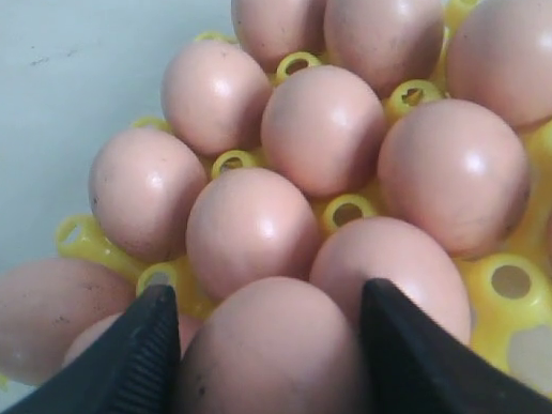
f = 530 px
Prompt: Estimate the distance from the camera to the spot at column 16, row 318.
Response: 16.3cm

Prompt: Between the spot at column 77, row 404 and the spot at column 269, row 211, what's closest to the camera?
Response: the spot at column 77, row 404

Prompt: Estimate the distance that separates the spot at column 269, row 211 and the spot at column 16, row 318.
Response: 8.5cm

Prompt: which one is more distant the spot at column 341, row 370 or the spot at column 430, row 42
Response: the spot at column 430, row 42

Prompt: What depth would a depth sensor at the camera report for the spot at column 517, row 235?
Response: 14.7cm

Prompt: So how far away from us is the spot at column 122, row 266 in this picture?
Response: 18.9cm

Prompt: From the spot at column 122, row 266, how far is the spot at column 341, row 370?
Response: 11.4cm

